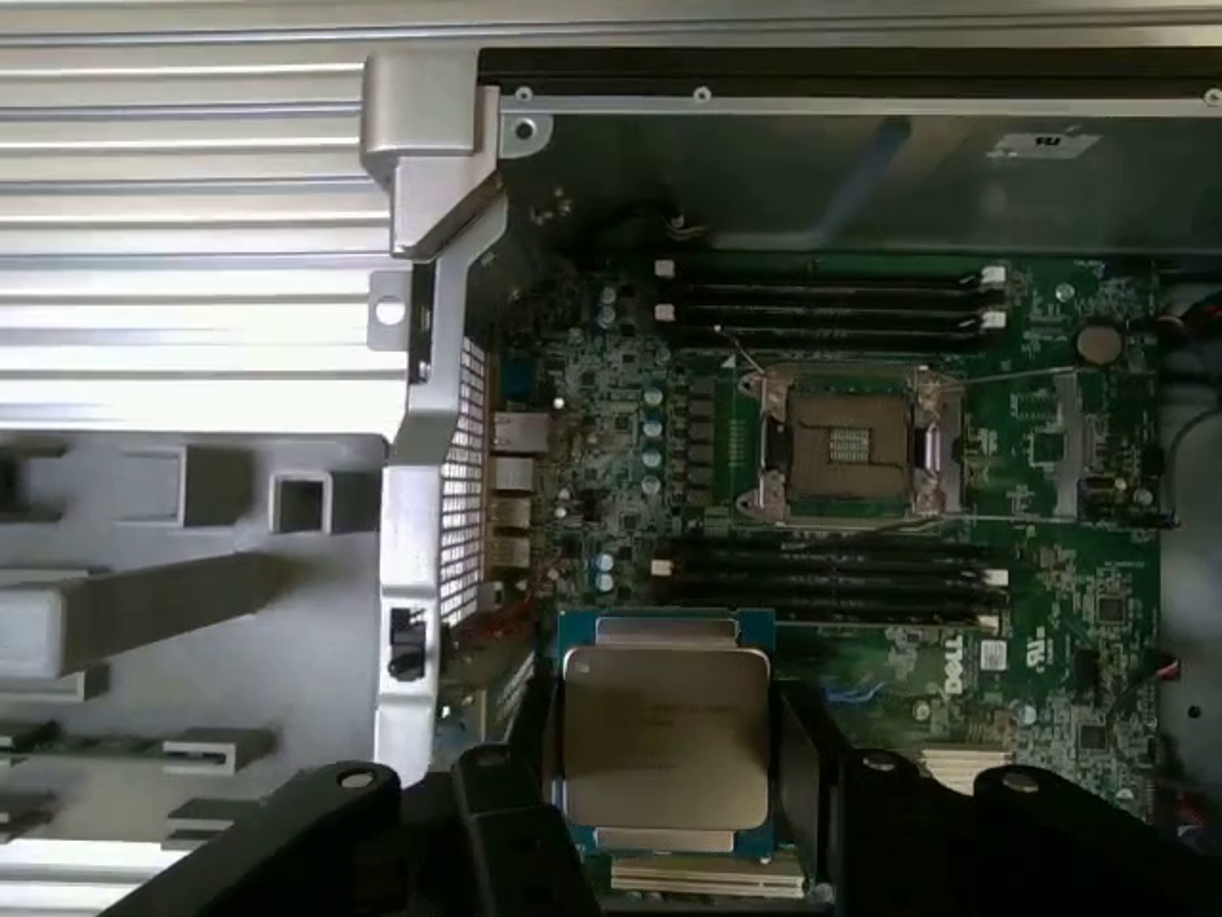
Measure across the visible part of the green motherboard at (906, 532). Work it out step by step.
Real size ≈ 29.1 cm
Endpoints: (533, 524), (1157, 539)
Size in pixels = sqrt((1157 - 533)^2 + (539 - 524)^2) = 624 px
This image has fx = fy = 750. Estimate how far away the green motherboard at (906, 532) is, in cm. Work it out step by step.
Distance from the camera = focal length * real size / size in pixels = 750 * 29.1 / 624 = 35.0 cm
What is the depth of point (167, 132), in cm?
38.9
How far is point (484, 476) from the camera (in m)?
0.326
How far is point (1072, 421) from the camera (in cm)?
34.9
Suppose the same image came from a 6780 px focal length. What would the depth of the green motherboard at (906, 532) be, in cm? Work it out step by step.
Distance from the camera = focal length * real size / size in pixels = 6780 * 29.1 / 624 = 316.2 cm
